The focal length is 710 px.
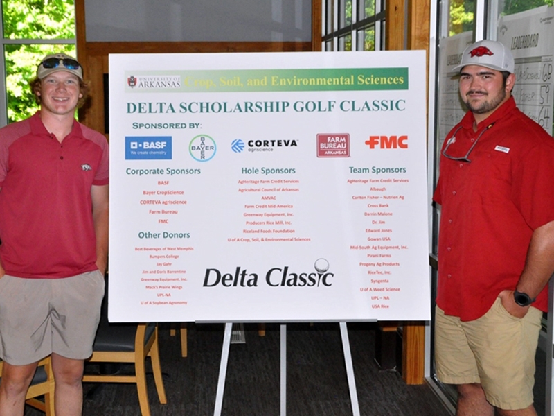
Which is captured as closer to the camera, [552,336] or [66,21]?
[552,336]

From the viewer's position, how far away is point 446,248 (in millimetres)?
2676

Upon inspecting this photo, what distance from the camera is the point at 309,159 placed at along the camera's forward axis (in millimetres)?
2537

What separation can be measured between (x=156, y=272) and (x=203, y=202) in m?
0.31

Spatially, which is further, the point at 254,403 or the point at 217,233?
the point at 254,403

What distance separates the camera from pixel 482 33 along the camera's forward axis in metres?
3.28

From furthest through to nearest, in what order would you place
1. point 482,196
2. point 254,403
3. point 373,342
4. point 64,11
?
point 64,11, point 373,342, point 254,403, point 482,196

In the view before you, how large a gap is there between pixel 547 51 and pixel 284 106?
0.98 meters

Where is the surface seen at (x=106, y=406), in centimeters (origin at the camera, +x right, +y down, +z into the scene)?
(-92, 107, 383)

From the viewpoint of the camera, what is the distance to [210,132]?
8.34 feet

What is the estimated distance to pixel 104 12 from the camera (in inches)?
288

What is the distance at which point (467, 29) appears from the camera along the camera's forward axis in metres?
3.43

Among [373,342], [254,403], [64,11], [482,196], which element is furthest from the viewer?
[64,11]

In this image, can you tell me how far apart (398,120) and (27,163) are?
1.37 meters

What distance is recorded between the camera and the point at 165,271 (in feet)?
8.41

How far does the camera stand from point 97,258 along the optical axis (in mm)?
2861

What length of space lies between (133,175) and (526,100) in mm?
1539

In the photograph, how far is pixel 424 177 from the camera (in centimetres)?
255

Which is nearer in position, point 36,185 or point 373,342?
point 36,185

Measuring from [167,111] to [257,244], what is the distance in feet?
1.89

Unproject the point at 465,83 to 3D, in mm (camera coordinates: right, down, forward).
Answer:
(680, -448, 2553)

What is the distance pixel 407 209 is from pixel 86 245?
4.03 ft

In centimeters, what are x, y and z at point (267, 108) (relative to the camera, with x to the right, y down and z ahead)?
(-3, -36, 253)
